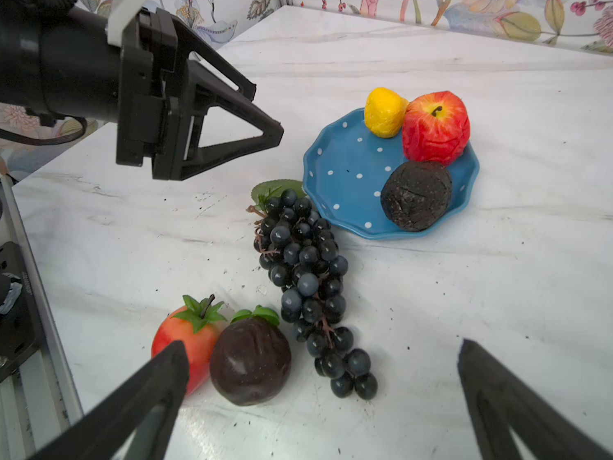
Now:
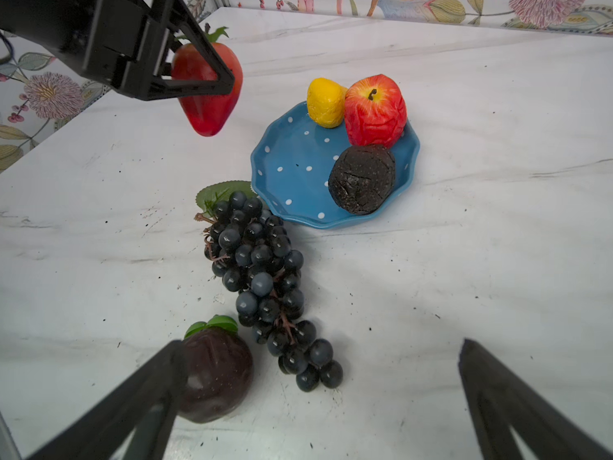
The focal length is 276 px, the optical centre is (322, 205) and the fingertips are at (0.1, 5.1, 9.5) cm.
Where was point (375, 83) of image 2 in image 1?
[440, 100]
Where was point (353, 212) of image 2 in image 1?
[403, 228]
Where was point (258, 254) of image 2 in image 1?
[306, 255]
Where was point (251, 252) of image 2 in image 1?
[299, 251]
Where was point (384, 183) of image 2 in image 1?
[440, 203]
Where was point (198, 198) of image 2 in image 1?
[253, 192]
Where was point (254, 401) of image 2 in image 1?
[287, 395]
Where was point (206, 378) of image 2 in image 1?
[250, 365]
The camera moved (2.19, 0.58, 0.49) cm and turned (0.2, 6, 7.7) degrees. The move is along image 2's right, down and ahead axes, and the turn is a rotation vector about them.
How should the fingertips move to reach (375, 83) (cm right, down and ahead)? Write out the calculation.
In image 1: (440, 100)
Lens distortion: small, but non-square pixels can throw off triangulation
Estimated depth: about 28.6 cm
Right of the camera: about 5.5 cm
Down from the camera: about -11.7 cm
From the fingertips = (right, down, depth) - fingertips = (5.5, -11.7, 28.6) - (0.1, 5.1, 9.5) = (5.4, -16.8, 19.1) cm
Between the fingers? no
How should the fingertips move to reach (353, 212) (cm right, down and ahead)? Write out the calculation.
In image 1: (403, 228)
Lens distortion: small
Corrected for the turn = (403, 228) rotated by (-0.2, -6, -7.7) degrees = (375, 220)
Shift in x = 375 - 353 = 22 px
Pixels from centre = 375 - 322 = 53 px
Depth = (focal length * move right - pixels from centre * move ahead) / shift = (276 * 2.19 - 53 * 0.49) / 22 = (604.44 - 25.97) / 22 = 578.47 / 22 = 26.3 cm
Right of the camera = (x - centre x) * depth / focal length = (353 - 322) * 26.3 / 276 = 3.0 cm
Down from the camera = (y - centre y) * depth / focal length = (212 - 205) * 26.3 / 276 = 0.7 cm
From the fingertips = (right, down, depth) - fingertips = (3.0, 0.7, 26.3) - (0.1, 5.1, 9.5) = (2.9, -4.4, 16.8) cm
Between the fingers? no
